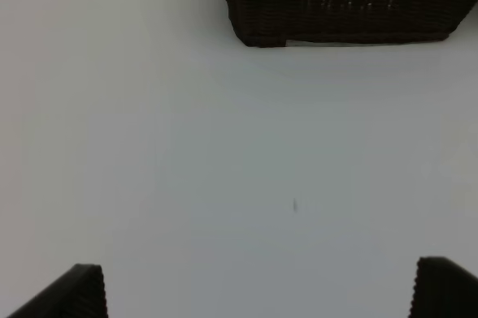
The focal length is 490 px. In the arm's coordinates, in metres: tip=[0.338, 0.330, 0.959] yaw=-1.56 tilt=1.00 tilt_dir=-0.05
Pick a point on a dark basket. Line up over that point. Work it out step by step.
Dark basket: pixel (399, 2)
Where the gripper would land: below the image
Error right in the image ~ 0.166 m
Error up in the image ~ 0.352 m
Image right, in the arm's axes = (cos(yaw), sin(yaw)) = (cos(-1.56), sin(-1.56)) = (0.011, -1.000)
Image up, in the arm's axes = (-sin(yaw), cos(yaw)) = (1.000, 0.011)
Move = error right * image right + error up * image up = 0.166 * (0.011, -1.000) + 0.352 * (1.000, 0.011) = (0.354, -0.162) m
Goal = tip + move = (0.338, 0.330) + (0.354, -0.162) = (0.692, 0.168) m
Distance to move = sqrt(0.354**2 + (-0.162)**2) = 0.389 m
Lined up before moving (within 0.02 m)? 0.389 >= 0.02, so no
